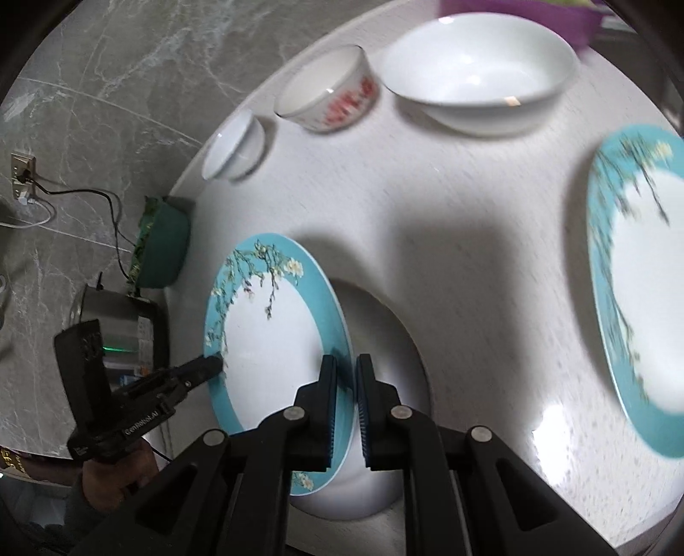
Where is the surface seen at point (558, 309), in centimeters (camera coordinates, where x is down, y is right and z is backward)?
(1.3, 12.1, -11.1)

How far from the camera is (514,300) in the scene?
0.128m

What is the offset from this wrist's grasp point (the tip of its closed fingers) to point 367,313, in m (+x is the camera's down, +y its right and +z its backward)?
(-0.018, 0.015, -0.050)

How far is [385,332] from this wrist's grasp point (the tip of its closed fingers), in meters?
0.047

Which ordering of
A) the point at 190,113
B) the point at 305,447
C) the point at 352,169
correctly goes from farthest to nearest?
the point at 190,113 → the point at 352,169 → the point at 305,447

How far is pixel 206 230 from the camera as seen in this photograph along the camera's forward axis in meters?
0.388

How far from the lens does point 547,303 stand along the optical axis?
116 mm

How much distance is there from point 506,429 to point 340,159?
0.821ft

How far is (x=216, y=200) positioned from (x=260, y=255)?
0.285 m

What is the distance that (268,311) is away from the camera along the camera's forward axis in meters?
0.176

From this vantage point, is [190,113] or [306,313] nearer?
[306,313]

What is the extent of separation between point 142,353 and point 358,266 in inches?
16.53

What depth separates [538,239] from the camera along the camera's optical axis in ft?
0.409

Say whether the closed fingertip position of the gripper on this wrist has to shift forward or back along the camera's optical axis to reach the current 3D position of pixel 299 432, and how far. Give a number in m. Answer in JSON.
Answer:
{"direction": "back", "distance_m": 0.058}

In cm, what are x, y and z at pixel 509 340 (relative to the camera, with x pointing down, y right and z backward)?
(3.1, 9.4, -12.6)

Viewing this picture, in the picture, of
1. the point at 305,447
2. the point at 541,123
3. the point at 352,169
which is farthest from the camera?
the point at 352,169

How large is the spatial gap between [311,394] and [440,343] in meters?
0.091

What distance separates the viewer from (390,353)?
162mm

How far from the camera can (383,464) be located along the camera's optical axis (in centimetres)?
6.4

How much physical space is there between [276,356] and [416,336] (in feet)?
0.303

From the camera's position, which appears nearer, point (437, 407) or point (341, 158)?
point (437, 407)

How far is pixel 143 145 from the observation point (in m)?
0.299

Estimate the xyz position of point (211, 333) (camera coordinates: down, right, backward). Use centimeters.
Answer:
(4.6, -12.7, -22.8)

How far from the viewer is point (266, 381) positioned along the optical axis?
0.174 metres

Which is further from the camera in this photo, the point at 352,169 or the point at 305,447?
the point at 352,169

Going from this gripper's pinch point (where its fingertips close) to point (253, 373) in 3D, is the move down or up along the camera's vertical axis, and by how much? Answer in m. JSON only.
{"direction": "down", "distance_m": 0.031}

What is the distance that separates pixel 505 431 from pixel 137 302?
1.904ft
